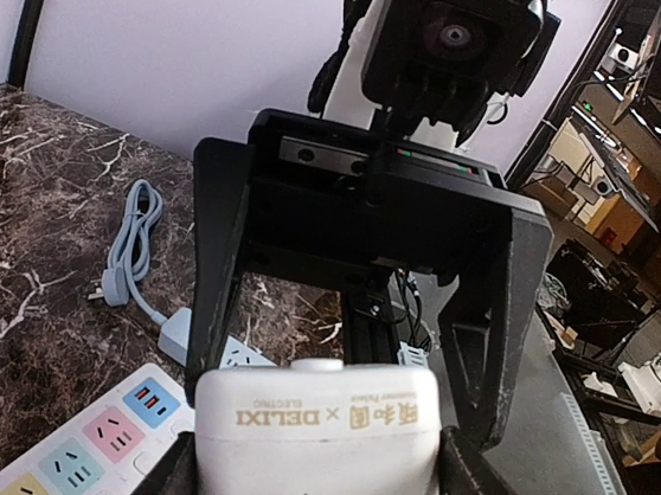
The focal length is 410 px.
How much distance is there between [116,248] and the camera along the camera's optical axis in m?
0.393

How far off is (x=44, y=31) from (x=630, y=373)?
1.510 meters

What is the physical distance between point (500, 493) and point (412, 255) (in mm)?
112

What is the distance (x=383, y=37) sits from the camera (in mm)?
99

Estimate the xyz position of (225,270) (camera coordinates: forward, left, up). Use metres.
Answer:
(0.110, 0.029, -0.006)

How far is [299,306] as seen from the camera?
0.498m

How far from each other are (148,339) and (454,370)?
0.301 metres

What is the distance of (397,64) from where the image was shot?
0.107 m

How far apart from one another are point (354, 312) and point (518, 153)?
0.478 metres

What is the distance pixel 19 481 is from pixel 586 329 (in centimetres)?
341.1

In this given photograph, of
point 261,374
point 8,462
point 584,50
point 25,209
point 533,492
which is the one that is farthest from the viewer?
point 584,50

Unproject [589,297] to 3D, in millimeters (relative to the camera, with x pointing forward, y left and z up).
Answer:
(2691, -1996, -395)

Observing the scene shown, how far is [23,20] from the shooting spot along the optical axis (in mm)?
544

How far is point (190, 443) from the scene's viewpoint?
0.270 feet

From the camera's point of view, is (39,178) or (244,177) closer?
(244,177)

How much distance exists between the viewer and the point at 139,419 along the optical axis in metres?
0.252

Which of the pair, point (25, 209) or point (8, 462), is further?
point (25, 209)

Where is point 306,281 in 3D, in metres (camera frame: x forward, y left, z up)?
(0.176, 0.011, -0.015)

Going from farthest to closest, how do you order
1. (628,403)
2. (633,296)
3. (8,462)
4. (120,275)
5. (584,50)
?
(633,296) > (628,403) > (584,50) > (120,275) > (8,462)

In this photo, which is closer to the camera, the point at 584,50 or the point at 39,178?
the point at 39,178

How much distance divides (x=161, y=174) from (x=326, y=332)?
0.345 meters

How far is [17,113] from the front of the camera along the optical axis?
506 millimetres

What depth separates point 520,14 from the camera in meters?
0.081
